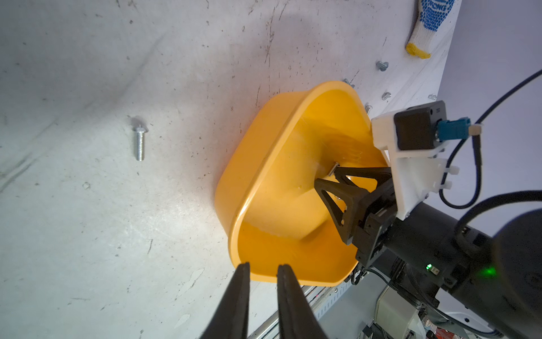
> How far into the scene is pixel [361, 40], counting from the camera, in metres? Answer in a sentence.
The depth of pixel [361, 40] is 0.238 metres.
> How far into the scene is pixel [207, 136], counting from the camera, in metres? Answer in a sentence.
The depth of pixel [207, 136] is 0.163 metres.
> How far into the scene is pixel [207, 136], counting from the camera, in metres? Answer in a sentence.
The depth of pixel [207, 136] is 0.162 metres.
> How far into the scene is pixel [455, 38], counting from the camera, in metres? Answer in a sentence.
The depth of pixel [455, 38] is 0.419 metres.
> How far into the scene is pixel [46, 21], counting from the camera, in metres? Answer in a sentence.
The depth of pixel [46, 21] is 0.097 metres.
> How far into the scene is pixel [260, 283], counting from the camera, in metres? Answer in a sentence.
The depth of pixel [260, 283] is 0.270 metres.
